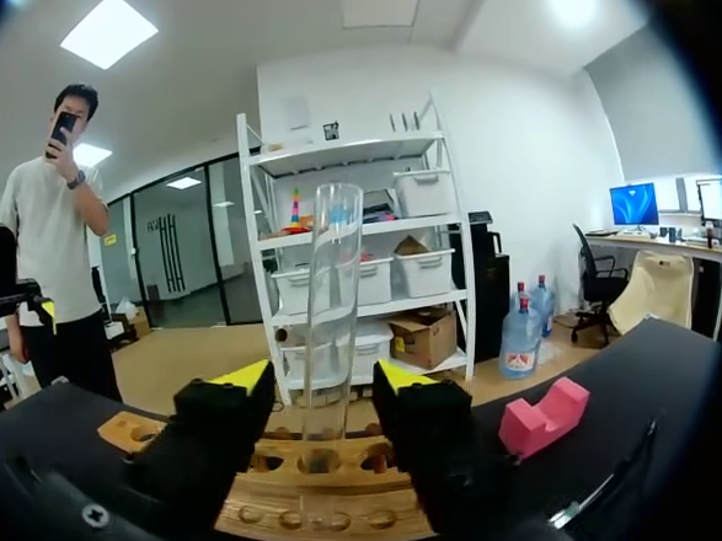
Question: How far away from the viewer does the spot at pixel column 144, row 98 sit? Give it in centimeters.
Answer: 151.4 cm

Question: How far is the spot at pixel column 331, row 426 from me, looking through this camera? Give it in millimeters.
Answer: 92 mm

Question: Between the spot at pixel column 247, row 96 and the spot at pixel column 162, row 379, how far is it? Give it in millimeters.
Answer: 2971 mm

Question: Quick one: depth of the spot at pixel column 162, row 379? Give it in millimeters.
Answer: 1633 mm

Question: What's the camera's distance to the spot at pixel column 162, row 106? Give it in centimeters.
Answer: 176.6 cm

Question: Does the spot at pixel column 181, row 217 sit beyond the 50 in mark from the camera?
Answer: yes

